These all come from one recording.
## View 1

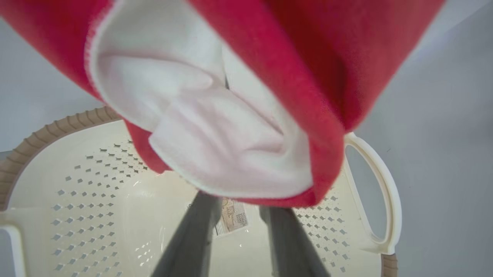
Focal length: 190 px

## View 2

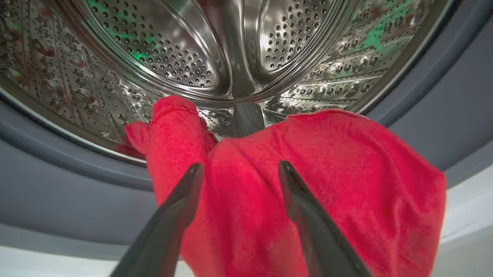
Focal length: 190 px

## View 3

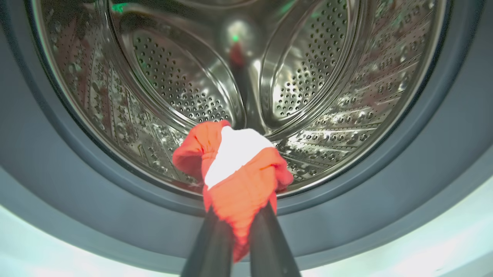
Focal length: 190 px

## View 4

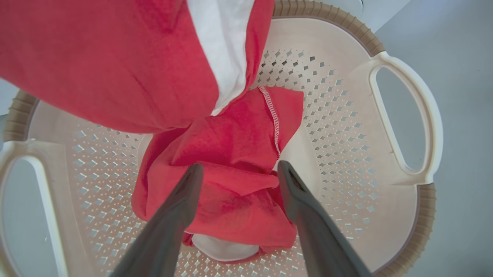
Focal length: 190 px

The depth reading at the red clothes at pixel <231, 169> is 16.7 centimetres.
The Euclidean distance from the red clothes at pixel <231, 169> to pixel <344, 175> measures 13.8 centimetres.
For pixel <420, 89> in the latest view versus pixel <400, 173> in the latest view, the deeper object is pixel <400, 173> in the latest view.
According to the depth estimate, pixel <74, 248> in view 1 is 16.4 centimetres from the camera.
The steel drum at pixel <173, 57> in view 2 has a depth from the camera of 39.0 centimetres.
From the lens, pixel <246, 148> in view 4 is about 17.2 centimetres away.
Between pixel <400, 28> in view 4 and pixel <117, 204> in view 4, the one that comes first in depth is pixel <117, 204> in view 4.
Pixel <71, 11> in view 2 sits 29.9 centimetres from the camera.
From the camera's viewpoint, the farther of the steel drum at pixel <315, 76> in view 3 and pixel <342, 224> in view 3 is the steel drum at pixel <315, 76> in view 3.
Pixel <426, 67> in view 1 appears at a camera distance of 44.9 centimetres.
